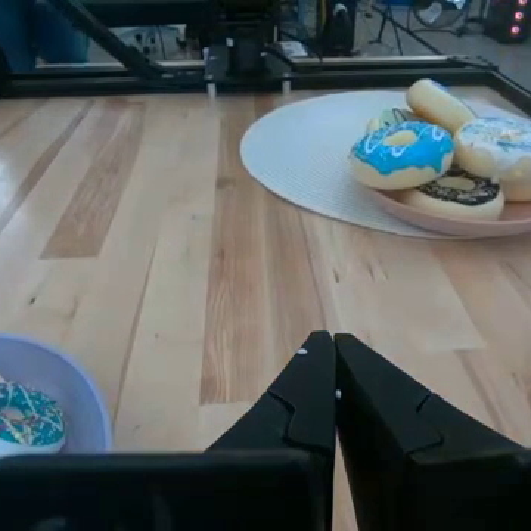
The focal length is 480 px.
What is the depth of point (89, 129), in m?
0.583
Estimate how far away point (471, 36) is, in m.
3.901
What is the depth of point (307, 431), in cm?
6.3
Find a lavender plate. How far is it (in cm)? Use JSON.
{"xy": [30, 363], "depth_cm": 26.3}
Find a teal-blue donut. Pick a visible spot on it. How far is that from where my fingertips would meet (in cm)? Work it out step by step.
Where the fingertips would meet: at (332, 350), depth ≈ 10.9 cm
Teal-blue donut: at (424, 154), depth ≈ 37.1 cm
Ahead = object depth - fingertip depth = 37.1 - 10.9 = 26.2 cm
Right of the fingertips ≈ 9.7 cm
Down from the fingertips ≈ -10.7 cm
Total distance = √(ahead² + right² + down²) = √(26.2² + 9.7² + (-10.7)²) = 29.9 cm
